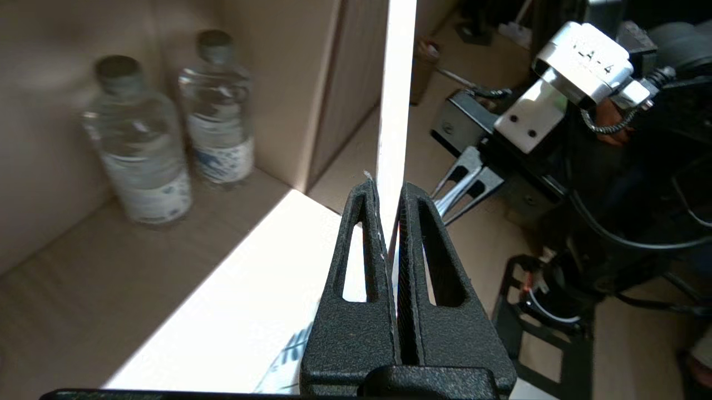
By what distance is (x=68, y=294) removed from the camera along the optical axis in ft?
1.125

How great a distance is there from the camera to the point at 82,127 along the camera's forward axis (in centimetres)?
33.5

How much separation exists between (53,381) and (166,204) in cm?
17.3

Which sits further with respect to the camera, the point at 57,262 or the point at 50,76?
the point at 57,262

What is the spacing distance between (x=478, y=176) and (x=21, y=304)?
1.383 ft

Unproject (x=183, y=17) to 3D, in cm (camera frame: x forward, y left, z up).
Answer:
(35.3, 17.0, 18.7)

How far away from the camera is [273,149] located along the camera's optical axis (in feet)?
1.485

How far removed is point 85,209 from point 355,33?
0.341 meters

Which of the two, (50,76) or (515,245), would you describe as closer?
(50,76)

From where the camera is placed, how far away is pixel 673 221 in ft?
1.265

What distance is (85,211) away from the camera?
38.7 centimetres

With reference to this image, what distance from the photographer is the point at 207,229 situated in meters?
0.419

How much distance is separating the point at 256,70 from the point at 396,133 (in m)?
0.314

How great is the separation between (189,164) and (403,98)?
1.373 ft

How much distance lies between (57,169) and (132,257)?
4.25 inches

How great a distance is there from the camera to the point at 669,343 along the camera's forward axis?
1391 millimetres

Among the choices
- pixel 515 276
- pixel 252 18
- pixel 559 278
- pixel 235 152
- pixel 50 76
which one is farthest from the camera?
pixel 515 276

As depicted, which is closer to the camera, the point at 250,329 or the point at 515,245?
the point at 250,329

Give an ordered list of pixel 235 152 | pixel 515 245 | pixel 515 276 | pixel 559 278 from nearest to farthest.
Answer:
pixel 235 152 → pixel 559 278 → pixel 515 276 → pixel 515 245

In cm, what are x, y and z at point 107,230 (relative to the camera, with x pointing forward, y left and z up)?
(39.0, 27.1, -2.5)

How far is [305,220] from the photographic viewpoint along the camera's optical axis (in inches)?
18.01

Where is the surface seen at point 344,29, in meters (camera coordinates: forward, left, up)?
(0.321, 0.011, 0.158)

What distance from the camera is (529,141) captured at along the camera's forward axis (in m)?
0.272
